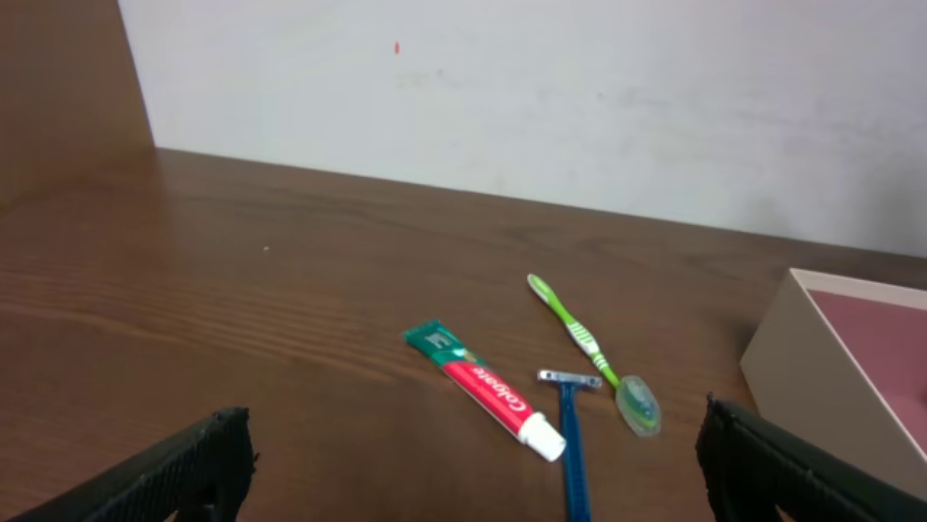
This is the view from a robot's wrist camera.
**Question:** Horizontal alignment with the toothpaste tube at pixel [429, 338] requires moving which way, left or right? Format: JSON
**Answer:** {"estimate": "left"}

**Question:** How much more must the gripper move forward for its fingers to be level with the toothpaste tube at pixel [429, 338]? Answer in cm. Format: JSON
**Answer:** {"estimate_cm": 22.1}

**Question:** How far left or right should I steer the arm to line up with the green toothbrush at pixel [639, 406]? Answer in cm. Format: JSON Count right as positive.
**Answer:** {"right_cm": 11.4}

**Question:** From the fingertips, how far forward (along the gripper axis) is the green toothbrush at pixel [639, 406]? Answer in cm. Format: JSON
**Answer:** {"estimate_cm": 16.5}

